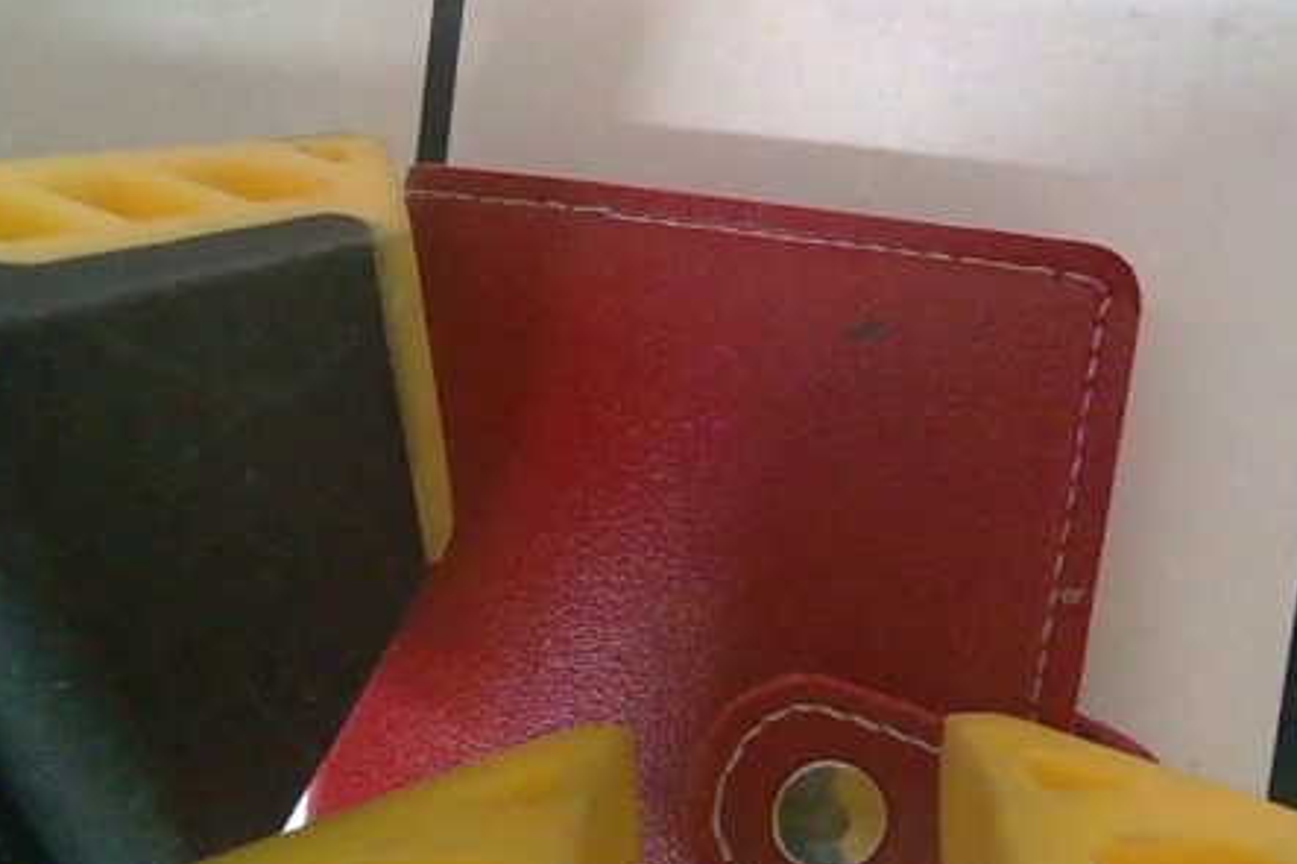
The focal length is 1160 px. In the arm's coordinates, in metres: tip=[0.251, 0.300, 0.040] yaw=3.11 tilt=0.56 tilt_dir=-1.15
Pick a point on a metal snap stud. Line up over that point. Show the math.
Metal snap stud: at (830, 806)
Spot straight below the gripper: (805, 759)
Error right in the picture ≈ 0.002 m
Error up in the picture ≈ -0.005 m
Picture right, in the arm's axes = (cos(yaw), sin(yaw)) = (cos(3.11), sin(3.11)) = (-1.000, 0.032)
Picture up, in the arm's axes = (-sin(yaw), cos(yaw)) = (-0.032, -1.000)
Move = error right * picture right + error up * picture up = 0.002 * (-1.000, 0.032) + (-0.005) * (-0.032, -1.000) = (-0.002, 0.005) m
Goal = tip + move = (0.251, 0.300) + (-0.002, 0.005) = (0.249, 0.305) m
Length of the move = sqrt((-0.002)^2 + 0.005^2) = 0.005 m
Lined up before the move (within 0.02 m)? 0.005 < 0.02, so yes
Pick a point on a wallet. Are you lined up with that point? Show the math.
Wallet: at (783, 455)
Spot straight below the gripper: (805, 759)
Error right in the picture ≈ -0.003 m
Error up in the picture ≈ 0.026 m
Picture right, in the arm's axes = (cos(yaw), sin(yaw)) = (cos(3.11), sin(3.11)) = (-1.000, 0.032)
Picture up, in the arm's axes = (-sin(yaw), cos(yaw)) = (-0.032, -1.000)
Move = error right * picture right + error up * picture up = -0.003 * (-1.000, 0.032) + 0.026 * (-0.032, -1.000) = (0.002, -0.026) m
Goal = tip + move = (0.251, 0.300) + (0.002, -0.026) = (0.253, 0.274) m
Length of the move = sqrt(0.002^2 + (-0.026)^2) = 0.026 m
Lined up (within 0.02 m)? 0.026 >= 0.02, so no
